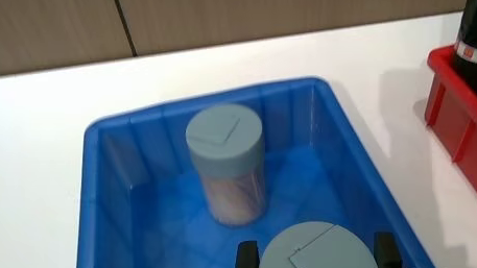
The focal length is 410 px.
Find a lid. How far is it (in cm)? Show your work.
Location: (222, 135)
Endpoints: (187, 145), (262, 137)
Apparent size = √((262 − 187)² + (145 − 137)²) = 75 px
Physical size ≈ 4.7 cm
Distance = focal length × physical size ÷ apparent size = 410 × 4.7 ÷ 75 = 25.7 cm
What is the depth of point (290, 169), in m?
0.345
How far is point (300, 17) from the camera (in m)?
0.496
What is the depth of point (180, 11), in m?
0.452
